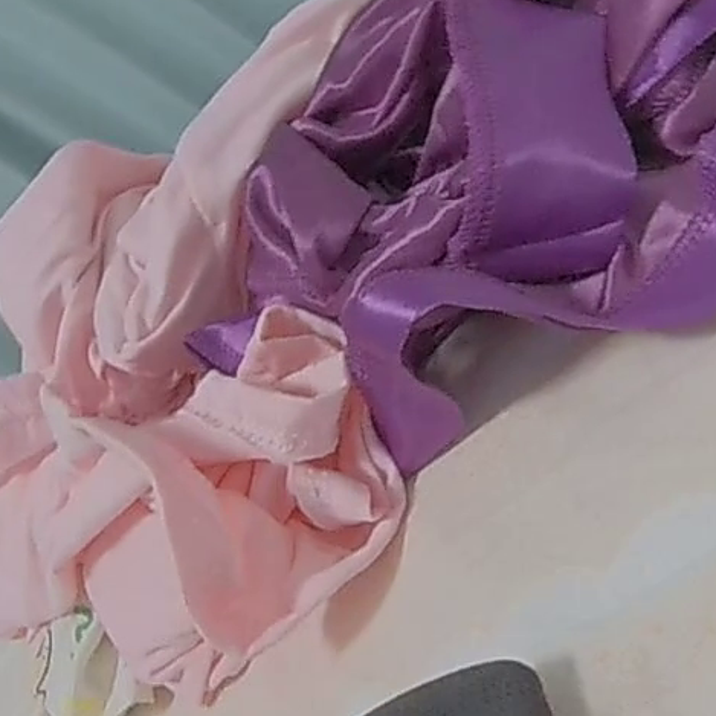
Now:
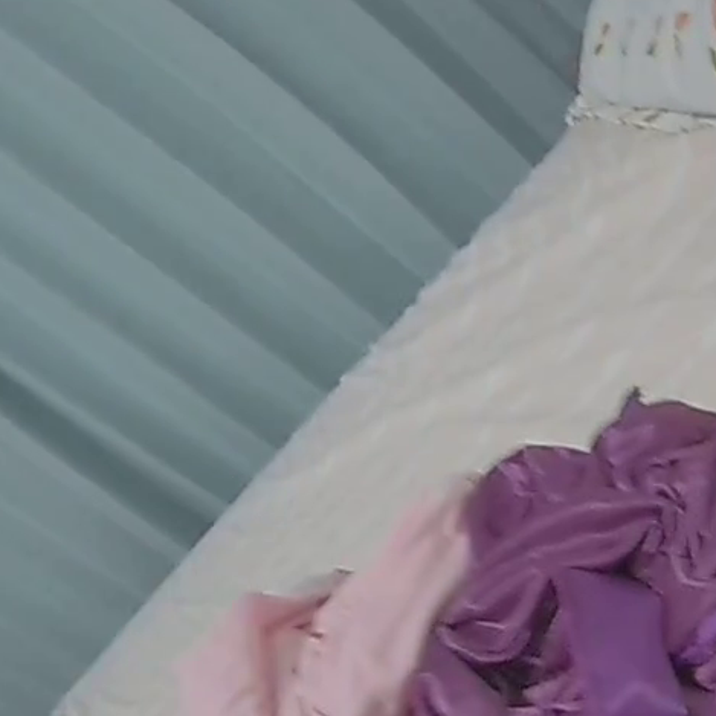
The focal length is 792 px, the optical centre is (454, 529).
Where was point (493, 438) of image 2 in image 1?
hidden
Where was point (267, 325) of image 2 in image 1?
out of view
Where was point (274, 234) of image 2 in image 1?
out of view
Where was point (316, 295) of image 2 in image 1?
out of view
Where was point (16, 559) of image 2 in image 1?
out of view
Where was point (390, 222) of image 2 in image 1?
out of view
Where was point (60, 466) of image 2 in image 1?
out of view
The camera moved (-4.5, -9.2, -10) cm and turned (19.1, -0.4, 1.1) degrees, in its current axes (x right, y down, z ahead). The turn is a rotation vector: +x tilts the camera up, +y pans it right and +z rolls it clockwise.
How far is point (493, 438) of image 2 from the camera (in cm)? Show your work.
In image 1: hidden, so can't triangulate
Estimated depth ≈ 62.0 cm
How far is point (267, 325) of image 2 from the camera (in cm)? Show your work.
In image 1: out of view, so can't triangulate
Estimated depth ≈ 155.4 cm
